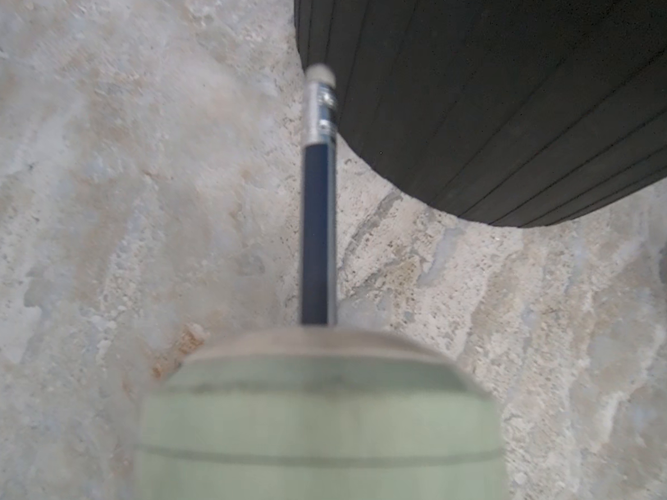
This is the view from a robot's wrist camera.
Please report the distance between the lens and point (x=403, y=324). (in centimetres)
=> 14.1
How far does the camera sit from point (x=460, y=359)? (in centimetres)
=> 14.1
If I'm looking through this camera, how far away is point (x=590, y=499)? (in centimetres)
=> 13.3
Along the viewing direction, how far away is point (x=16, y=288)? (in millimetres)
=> 118
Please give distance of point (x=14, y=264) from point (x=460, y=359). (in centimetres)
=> 15.9
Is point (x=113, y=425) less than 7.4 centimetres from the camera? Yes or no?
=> No.
